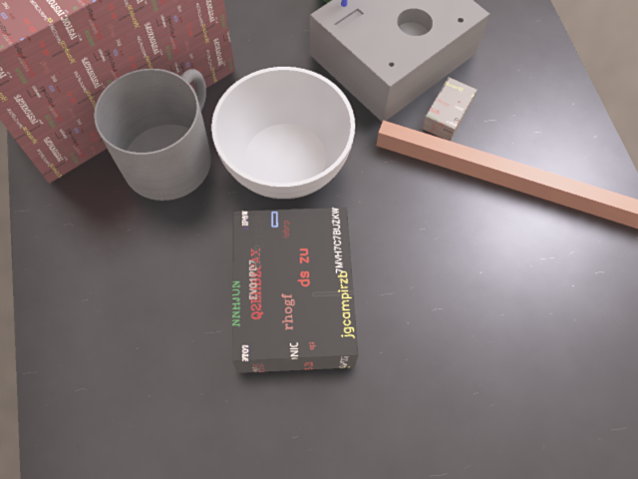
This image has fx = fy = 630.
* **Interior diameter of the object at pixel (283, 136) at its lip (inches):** 5
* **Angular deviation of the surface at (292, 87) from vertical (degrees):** 14
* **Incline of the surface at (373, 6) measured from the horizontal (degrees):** 0
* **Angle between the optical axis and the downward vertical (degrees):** 24
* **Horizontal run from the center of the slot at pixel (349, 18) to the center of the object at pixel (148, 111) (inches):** 9
